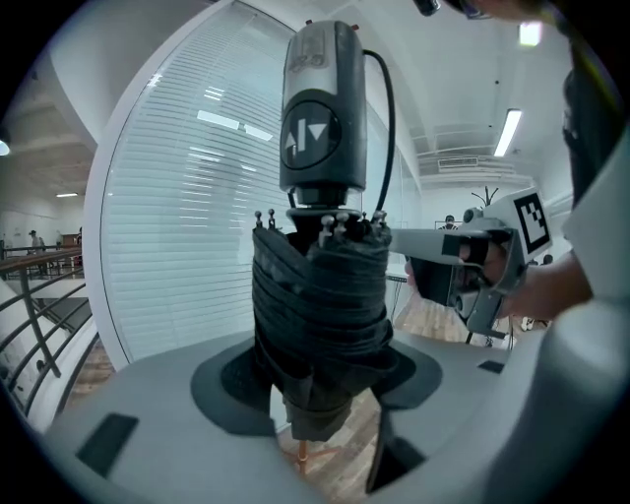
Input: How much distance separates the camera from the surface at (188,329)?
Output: 0.30 meters
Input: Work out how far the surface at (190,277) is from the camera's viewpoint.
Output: 0.30 meters
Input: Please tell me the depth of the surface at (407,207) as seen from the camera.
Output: 1.77 meters
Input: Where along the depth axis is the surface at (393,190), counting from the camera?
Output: 1.33 meters
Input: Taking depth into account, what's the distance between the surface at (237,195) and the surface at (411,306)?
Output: 2.79 meters
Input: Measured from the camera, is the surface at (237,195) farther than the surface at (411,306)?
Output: no
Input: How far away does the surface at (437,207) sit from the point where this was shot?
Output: 2.62 meters
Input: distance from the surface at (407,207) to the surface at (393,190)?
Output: 0.63 meters
